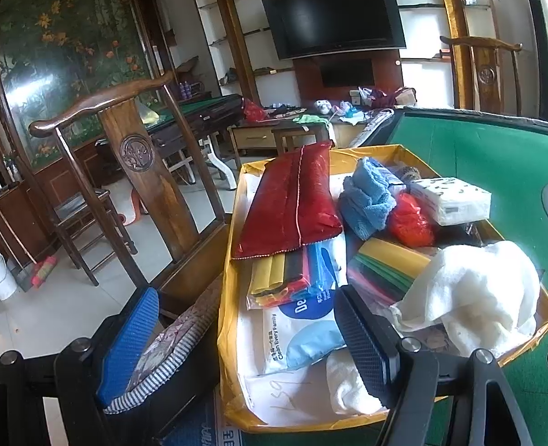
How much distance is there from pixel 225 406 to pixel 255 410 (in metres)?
0.029

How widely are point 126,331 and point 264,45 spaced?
9.606ft

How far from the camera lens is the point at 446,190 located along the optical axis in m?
0.176

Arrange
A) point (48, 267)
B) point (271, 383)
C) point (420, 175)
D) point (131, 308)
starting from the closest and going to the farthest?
1. point (131, 308)
2. point (271, 383)
3. point (420, 175)
4. point (48, 267)

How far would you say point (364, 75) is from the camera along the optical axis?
2.025m

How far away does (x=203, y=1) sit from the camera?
2387mm

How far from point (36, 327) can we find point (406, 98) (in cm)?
306.0

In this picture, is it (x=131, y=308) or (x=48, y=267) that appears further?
(x=48, y=267)

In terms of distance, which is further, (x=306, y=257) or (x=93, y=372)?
(x=306, y=257)

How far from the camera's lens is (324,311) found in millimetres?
159

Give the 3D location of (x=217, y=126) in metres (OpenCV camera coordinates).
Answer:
(-0.365, -0.640, 1.751)

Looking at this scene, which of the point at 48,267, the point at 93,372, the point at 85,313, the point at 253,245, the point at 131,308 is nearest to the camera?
the point at 93,372

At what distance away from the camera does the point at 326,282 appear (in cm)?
17.0

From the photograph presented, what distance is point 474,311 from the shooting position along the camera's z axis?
0.114 meters

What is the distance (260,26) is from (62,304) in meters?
2.992

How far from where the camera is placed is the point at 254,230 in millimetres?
201

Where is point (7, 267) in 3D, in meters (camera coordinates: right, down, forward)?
(-2.147, 0.400, 1.477)

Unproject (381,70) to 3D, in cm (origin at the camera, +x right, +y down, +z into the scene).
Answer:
(90.8, -122.0, 192.1)

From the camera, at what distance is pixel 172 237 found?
67.5 centimetres

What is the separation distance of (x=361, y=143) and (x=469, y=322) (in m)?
0.380

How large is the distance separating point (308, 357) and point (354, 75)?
2.424m

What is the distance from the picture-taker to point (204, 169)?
2.550 feet

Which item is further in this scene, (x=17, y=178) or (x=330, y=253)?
(x=17, y=178)
